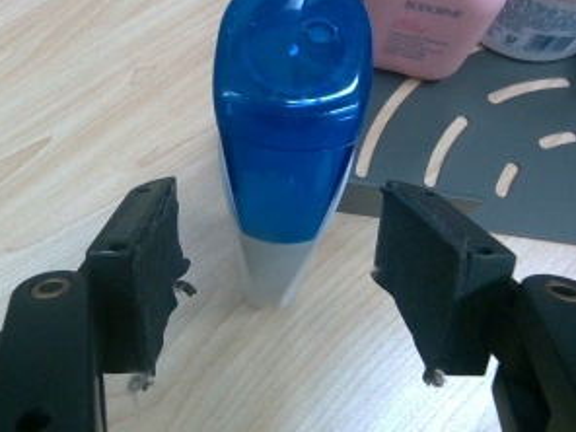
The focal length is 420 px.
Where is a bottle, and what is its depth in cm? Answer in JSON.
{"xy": [294, 71], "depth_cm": 8.4}
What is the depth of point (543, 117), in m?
0.26
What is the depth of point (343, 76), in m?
0.08
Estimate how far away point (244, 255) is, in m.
0.12
